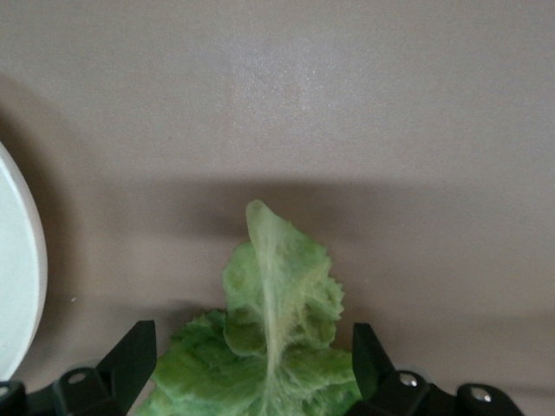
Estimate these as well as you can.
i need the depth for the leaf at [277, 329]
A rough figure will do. 16 cm
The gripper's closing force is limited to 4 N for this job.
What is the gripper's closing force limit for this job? 4 N
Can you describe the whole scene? A green, leafy piece that looks like lettuce is at the bottom of the view, between two black gripper fingers. Part of a round, whitish object shows at the left edge. The surface behind them is a plain greyish beige with soft shadows.
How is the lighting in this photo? The lighting is soft and fairly dim, with blurry shadows on the surface.
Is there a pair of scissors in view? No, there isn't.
